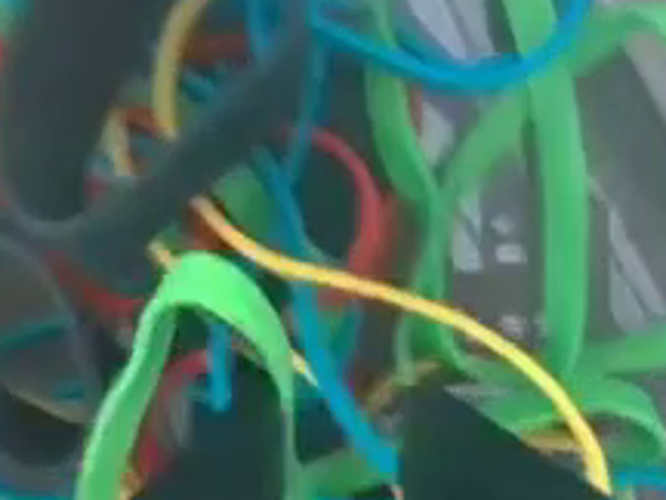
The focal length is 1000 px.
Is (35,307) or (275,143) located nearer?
(275,143)

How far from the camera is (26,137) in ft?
0.378

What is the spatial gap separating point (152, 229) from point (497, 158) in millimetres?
59

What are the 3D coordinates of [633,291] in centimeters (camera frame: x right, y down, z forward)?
(4.6, 0.7, 16.1)

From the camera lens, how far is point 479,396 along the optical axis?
0.471 feet

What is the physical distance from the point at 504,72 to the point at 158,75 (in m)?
0.051

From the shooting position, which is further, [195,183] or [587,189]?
[587,189]

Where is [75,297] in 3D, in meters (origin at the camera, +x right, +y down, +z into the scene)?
(-0.037, 0.007, 0.140)

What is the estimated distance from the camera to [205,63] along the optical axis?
0.440ft

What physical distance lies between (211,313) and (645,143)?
0.074 m

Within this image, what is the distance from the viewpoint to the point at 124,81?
0.122 m

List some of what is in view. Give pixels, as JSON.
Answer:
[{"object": "green rubber band", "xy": [226, 285]}]

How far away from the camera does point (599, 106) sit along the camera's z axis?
15.6 cm

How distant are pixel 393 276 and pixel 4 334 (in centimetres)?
6.2

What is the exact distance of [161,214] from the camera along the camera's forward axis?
120mm

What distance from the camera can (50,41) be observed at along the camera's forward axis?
0.115 meters

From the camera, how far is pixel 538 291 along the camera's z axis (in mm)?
158

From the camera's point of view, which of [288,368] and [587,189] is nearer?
[288,368]
